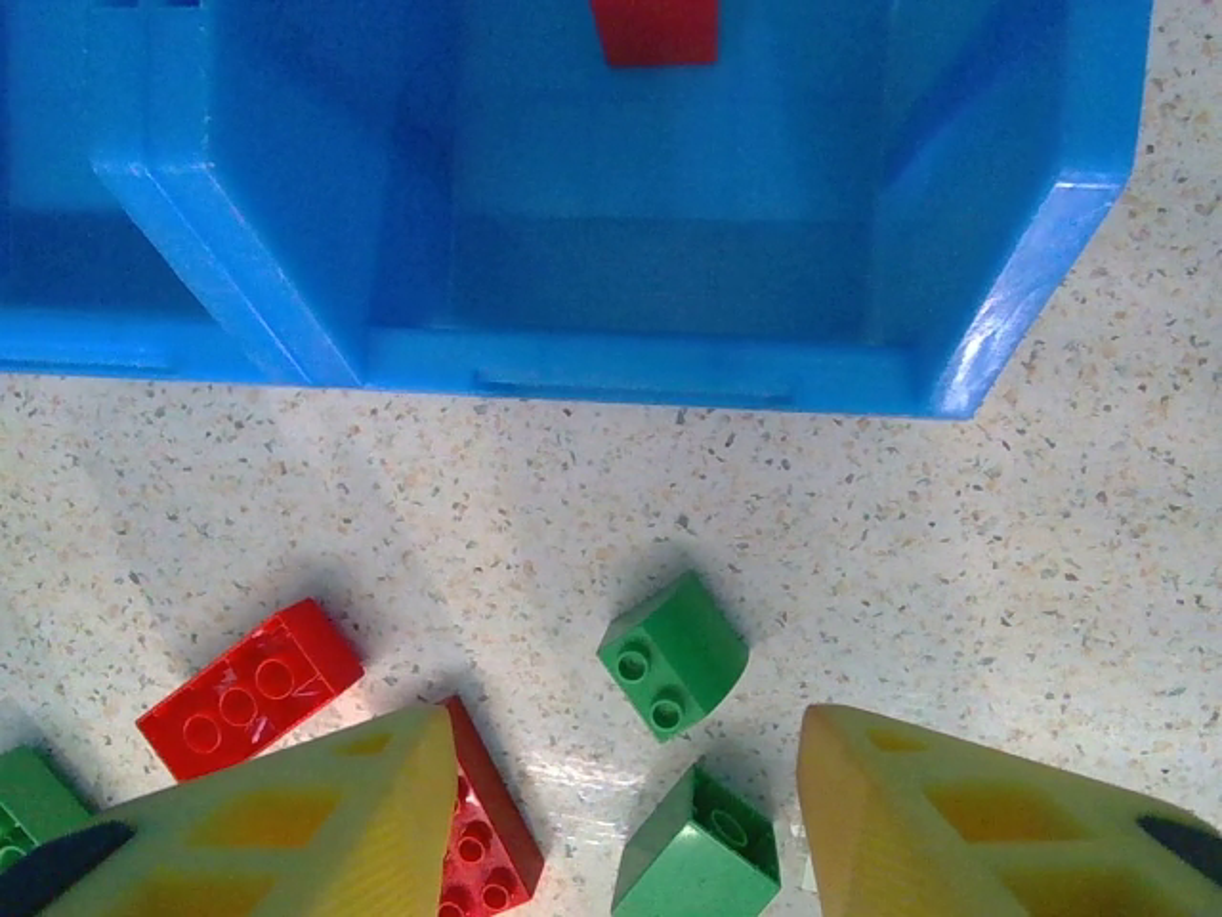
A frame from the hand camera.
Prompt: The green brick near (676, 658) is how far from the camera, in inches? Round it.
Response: approximately 8 in

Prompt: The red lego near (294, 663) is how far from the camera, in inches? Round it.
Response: approximately 9 in

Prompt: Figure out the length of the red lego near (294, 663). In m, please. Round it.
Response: approximately 0.07 m

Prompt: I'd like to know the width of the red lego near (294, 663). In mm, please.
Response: approximately 30 mm

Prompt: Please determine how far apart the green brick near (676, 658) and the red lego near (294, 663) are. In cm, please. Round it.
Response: approximately 12 cm

